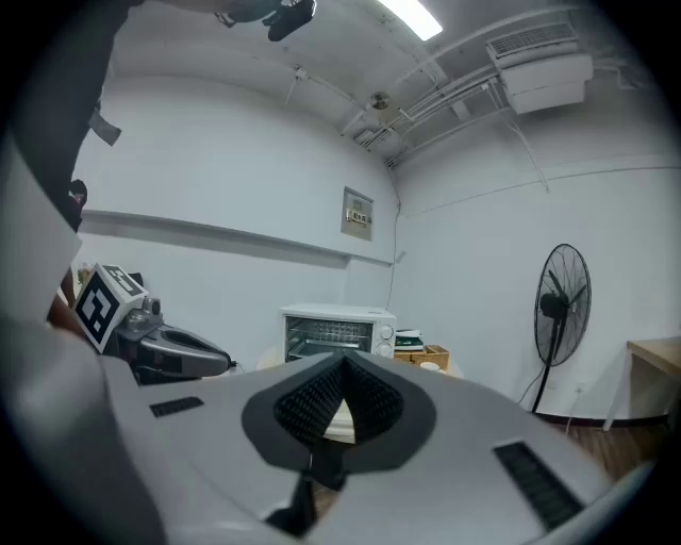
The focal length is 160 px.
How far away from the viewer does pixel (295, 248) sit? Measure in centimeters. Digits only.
148.1
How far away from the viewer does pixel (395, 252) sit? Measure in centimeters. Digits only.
207.9
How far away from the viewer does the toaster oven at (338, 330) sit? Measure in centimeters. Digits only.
78.4
